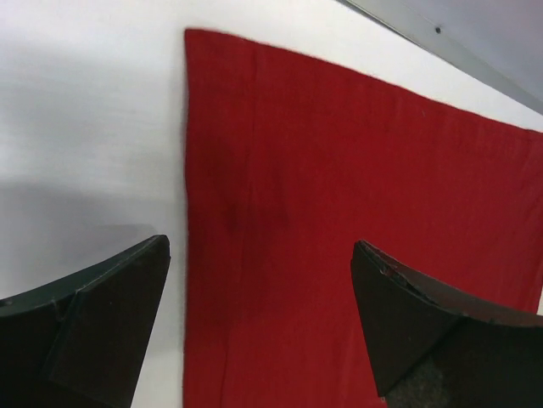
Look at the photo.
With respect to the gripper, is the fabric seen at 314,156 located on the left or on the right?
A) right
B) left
A
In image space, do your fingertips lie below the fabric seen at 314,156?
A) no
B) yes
B
